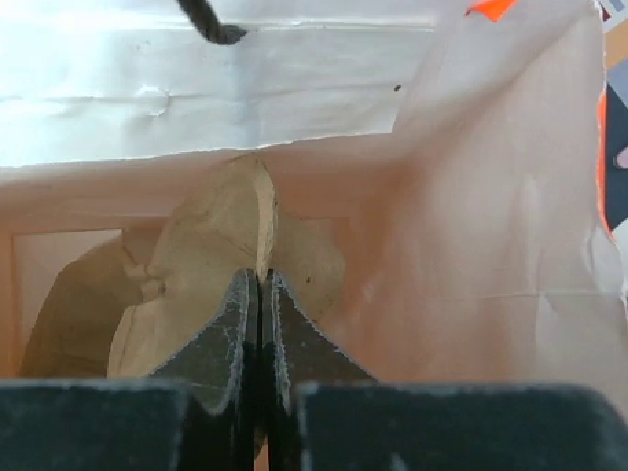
Question: what is distance of pixel (228,367) to the camera
Give it in centimetres. Reply in plain English.
Answer: I'd estimate 8cm.

Question: For this image, determine the depth of pixel (613,54). Give it in centimetres. Reply in plain English.
Answer: Its depth is about 40cm.

Question: If I'm looking through this camera, how far away is pixel (606,411)? Give it in centimetres. Reply in plain English.
Answer: Close to 4cm.

Question: distance camera pixel (215,219)
Give it in centimetres. Reply in plain English.
Answer: Pixel (215,219) sits about 17cm away.

